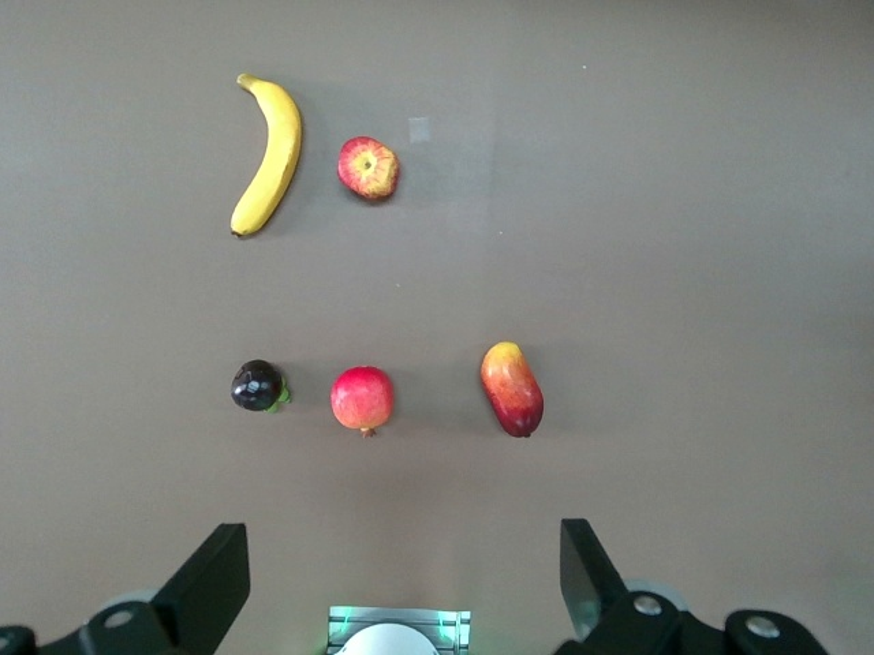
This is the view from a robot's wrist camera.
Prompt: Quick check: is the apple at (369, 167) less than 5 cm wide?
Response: No.

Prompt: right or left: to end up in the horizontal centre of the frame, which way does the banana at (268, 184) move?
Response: Right.

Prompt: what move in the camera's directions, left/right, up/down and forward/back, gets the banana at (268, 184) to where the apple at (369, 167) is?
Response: Right: 12.2 cm; up: 1.3 cm; back: 2.5 cm.

